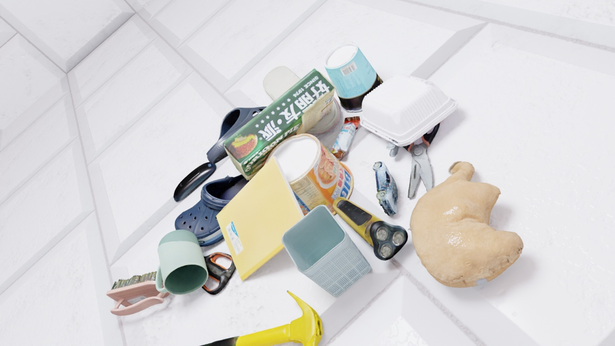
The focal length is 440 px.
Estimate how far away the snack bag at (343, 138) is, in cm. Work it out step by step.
Opposite edges: (355, 116), (337, 158)
Real span across the line of sight ≈ 9.5 cm
Span in the image = √((355 - 337)² + (158 - 116)²) = 46 px
Distance = focal length × real span / span in the image = 440 × 9.5 / 46 = 90.9 cm
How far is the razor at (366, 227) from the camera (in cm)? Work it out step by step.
Opposite edges: (339, 197), (395, 254)
Real span across the line of sight ≈ 13.4 cm
Span in the image = √((395 - 339)² + (254 - 197)²) = 80 px
Distance = focal length × real span / span in the image = 440 × 13.4 / 80 = 73.7 cm
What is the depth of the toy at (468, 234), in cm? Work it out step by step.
Opposite edges: (426, 192), (505, 270)
Real span across the line of sight ≈ 16.3 cm
Span in the image = √((505 - 426)² + (270 - 192)²) = 111 px
Distance = focal length × real span / span in the image = 440 × 16.3 / 111 = 64.6 cm
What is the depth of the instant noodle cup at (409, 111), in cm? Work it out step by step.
Opposite edges: (372, 132), (433, 83)
Real span across the line of sight ≈ 14.8 cm
Span in the image = √((433 - 372)² + (132 - 83)²) = 78 px
Distance = focal length × real span / span in the image = 440 × 14.8 / 78 = 83.5 cm
